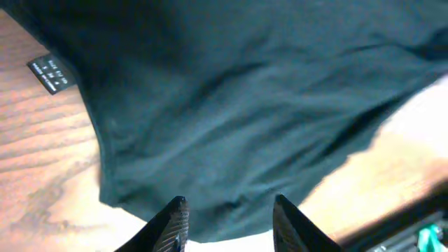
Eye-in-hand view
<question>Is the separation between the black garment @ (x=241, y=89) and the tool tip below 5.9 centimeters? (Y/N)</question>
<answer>N</answer>
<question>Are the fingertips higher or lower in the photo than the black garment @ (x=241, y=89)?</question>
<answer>lower</answer>
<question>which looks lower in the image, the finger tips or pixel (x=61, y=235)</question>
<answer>pixel (x=61, y=235)</answer>
